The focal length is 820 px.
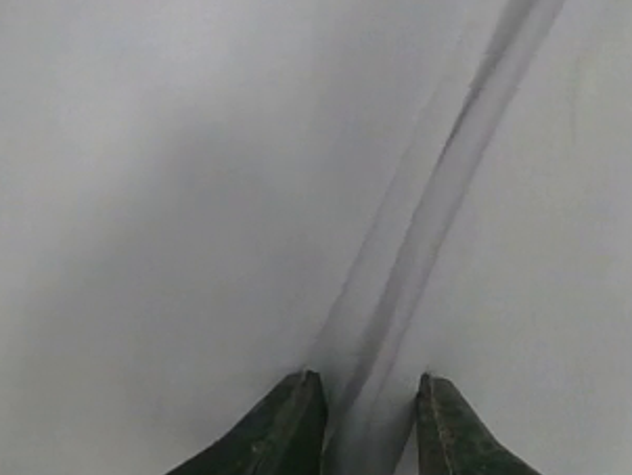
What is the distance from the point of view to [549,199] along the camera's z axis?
13.7cm

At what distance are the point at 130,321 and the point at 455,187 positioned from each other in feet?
0.20

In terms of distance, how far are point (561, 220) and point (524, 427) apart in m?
0.04

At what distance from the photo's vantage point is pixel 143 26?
0.13 meters

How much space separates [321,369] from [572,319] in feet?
0.15

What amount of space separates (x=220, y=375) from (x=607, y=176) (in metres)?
0.08

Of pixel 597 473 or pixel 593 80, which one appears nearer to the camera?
pixel 593 80

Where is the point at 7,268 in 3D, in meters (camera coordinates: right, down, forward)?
(-0.053, 0.006, 0.147)

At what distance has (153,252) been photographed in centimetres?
14.4

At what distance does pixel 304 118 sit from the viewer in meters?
0.14

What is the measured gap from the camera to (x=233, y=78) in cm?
13.5

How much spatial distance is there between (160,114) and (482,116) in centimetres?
5.2

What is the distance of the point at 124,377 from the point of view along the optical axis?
0.15 meters

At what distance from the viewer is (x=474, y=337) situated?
0.476 ft

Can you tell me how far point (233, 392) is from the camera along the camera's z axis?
15.1 cm

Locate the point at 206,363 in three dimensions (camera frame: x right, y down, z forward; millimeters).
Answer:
(-20, 23, 150)

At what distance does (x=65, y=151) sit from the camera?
140mm

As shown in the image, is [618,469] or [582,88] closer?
[582,88]

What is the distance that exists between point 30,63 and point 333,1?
0.05 meters

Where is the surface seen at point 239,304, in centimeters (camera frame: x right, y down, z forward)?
(-1.3, 1.2, 14.6)
